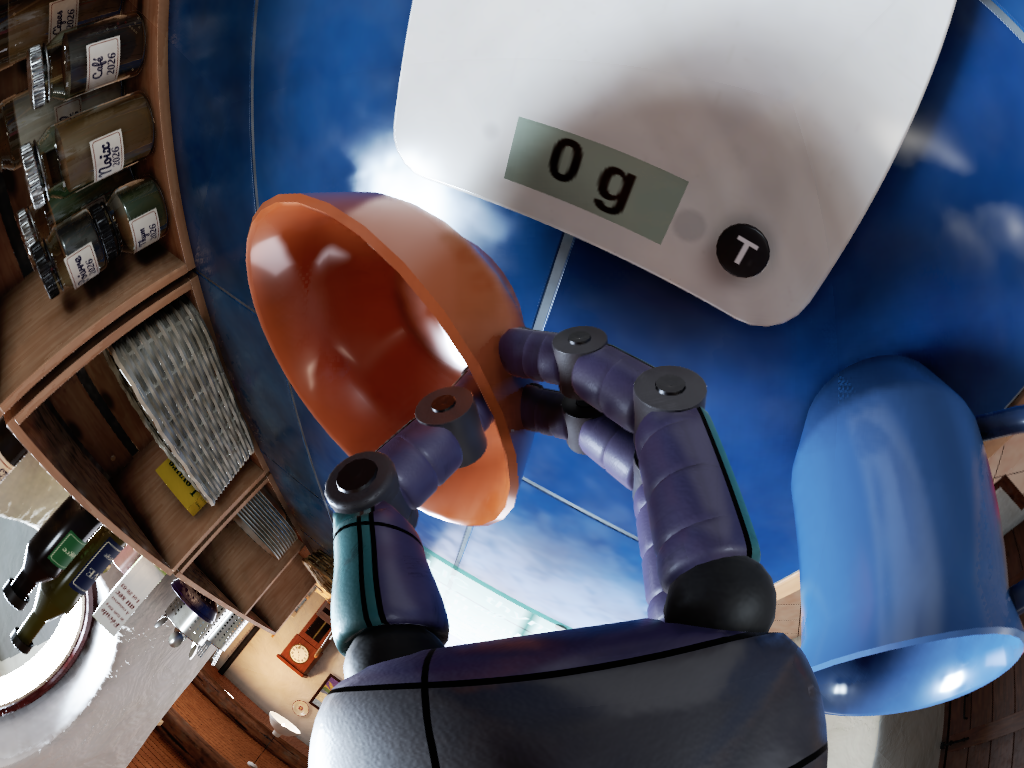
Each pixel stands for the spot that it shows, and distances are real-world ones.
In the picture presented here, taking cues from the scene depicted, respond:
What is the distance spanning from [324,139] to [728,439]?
257 mm

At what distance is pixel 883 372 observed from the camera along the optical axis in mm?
107

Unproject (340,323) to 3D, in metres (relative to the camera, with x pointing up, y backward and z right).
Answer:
(0.025, -0.160, -0.071)

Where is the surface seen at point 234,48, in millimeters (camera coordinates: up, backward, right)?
(213, -159, -176)

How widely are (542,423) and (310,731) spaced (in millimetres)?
5885

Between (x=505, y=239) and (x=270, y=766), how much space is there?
4341mm

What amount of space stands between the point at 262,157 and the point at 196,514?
602 millimetres

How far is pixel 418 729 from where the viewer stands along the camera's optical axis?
2.5cm

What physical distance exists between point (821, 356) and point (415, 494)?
0.518 ft

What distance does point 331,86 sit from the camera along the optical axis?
157mm

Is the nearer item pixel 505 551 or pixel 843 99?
pixel 843 99

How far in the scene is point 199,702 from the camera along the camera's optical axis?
2.182 meters

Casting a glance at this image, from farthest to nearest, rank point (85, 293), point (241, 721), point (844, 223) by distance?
point (241, 721) > point (85, 293) > point (844, 223)

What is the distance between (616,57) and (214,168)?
305mm

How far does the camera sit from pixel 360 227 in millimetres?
72

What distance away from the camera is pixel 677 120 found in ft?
0.326

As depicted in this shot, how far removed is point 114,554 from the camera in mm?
376

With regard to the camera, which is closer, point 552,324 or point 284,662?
point 552,324

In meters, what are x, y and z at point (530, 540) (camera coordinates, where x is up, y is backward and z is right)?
(-0.128, -0.324, 0.015)

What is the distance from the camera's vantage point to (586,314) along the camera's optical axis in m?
0.177

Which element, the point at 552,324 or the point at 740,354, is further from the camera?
the point at 552,324

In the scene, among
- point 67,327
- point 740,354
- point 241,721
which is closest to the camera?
point 740,354

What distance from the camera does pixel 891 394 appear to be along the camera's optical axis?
0.096 meters
